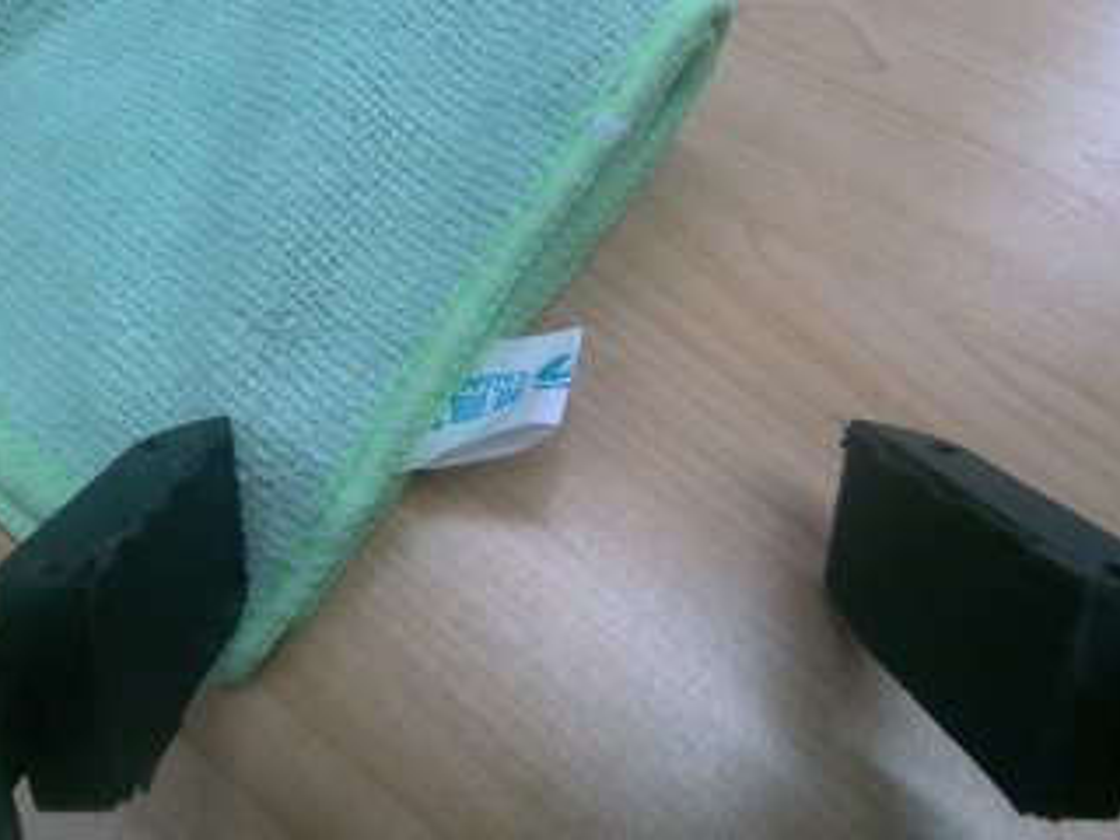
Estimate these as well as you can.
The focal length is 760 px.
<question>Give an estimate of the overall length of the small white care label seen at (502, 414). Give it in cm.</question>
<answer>2.3cm</answer>
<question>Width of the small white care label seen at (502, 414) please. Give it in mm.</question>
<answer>11mm</answer>
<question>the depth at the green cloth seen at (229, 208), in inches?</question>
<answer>4.0in</answer>
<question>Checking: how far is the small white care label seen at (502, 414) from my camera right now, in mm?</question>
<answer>89mm</answer>
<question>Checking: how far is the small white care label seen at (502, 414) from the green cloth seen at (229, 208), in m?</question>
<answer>0.047m</answer>
